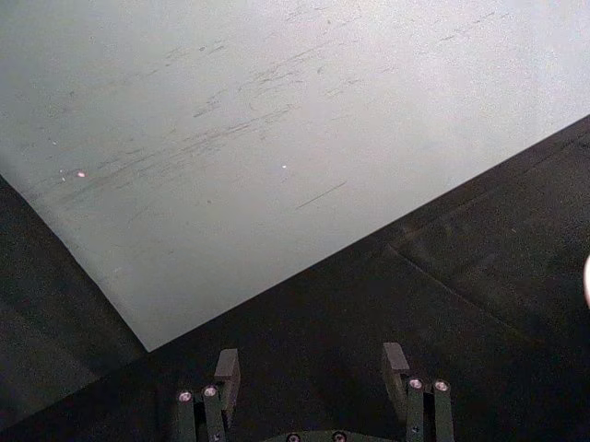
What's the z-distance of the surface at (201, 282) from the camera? 28.7in
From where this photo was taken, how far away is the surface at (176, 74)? 23.8in
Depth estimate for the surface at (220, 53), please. 24.3in
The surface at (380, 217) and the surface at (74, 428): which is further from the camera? the surface at (380, 217)
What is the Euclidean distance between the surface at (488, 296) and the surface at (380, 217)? 20.4in
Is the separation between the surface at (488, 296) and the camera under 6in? no
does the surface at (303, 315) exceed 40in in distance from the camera no
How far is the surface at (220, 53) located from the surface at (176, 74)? 3.2in
